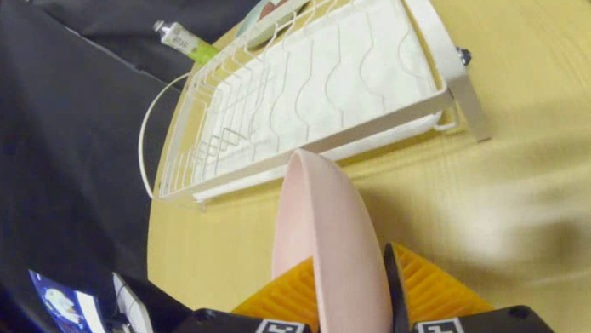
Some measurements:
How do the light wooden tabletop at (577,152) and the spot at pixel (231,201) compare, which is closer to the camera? Closer: the light wooden tabletop at (577,152)
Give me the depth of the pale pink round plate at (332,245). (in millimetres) Depth: 96 millimetres.
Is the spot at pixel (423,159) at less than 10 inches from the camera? yes
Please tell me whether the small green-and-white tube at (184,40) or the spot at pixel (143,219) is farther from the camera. The spot at pixel (143,219) is deeper.
